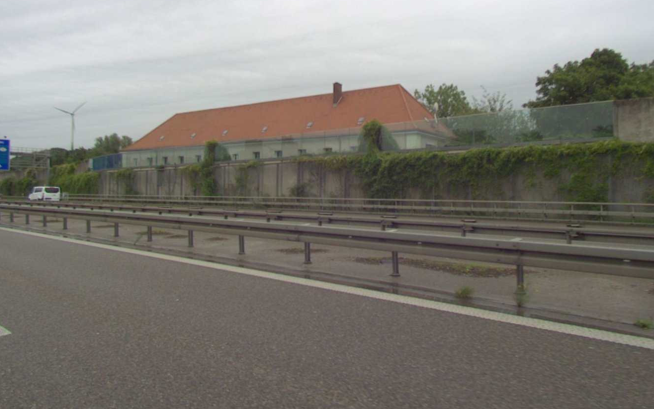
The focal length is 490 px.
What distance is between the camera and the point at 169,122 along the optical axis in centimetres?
6935

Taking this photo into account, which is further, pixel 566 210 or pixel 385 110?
pixel 385 110

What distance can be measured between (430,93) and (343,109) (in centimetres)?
2217

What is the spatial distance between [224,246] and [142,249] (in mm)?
1902

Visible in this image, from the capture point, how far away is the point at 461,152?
30068mm

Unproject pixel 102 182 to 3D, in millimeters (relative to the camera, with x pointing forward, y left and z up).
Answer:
(65006, 29308, 2784)

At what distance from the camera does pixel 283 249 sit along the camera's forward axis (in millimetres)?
11340

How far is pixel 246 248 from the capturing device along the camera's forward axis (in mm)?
11624

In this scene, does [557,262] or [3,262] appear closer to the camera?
[557,262]

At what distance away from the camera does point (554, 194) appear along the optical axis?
85.2 ft

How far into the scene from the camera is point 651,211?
23204mm

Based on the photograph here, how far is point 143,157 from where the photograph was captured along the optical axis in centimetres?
6571

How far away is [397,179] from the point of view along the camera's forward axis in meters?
32.4

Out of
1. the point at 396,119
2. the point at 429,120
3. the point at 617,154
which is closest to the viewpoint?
the point at 617,154

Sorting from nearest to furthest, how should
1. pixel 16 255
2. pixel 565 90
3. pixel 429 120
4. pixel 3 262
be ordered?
pixel 3 262, pixel 16 255, pixel 565 90, pixel 429 120

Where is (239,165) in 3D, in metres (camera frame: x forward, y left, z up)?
(44.52, 7.88, 3.40)

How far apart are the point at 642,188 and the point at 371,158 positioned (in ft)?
53.0

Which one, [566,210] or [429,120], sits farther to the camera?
[429,120]

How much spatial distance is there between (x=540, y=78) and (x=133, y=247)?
31.4 metres

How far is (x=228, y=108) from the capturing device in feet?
209

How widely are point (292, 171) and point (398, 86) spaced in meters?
16.0

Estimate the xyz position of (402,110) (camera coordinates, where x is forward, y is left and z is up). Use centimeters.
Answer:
(4576, -708, 856)

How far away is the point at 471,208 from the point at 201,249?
19803mm
